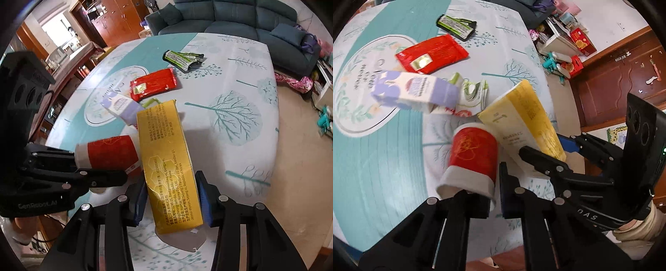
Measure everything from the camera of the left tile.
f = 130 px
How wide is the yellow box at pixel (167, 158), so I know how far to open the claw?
3.9 cm
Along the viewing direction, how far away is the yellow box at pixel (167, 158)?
10.3 cm
